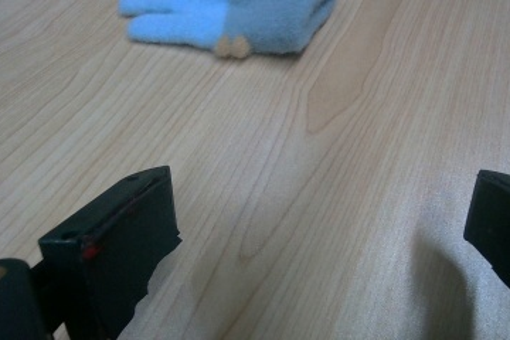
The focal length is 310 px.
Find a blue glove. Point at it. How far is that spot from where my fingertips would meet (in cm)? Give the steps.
Where the fingertips would meet: pixel (318, 190), depth: about 11.4 cm
Blue glove: pixel (225, 21), depth: about 15.8 cm
Forward = object depth - fingertip depth = 15.8 - 11.4 = 4.4 cm
Right of the fingertips: about -4.4 cm
Down from the fingertips: about -8.4 cm
Total distance = sqrt(forward^2 + right^2 + down^2) = sqrt(4.4^2 + (-4.4)^2 + (-8.4)^2) = 10.5 cm
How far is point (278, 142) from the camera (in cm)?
13.0
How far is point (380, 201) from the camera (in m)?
0.113
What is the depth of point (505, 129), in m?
0.127
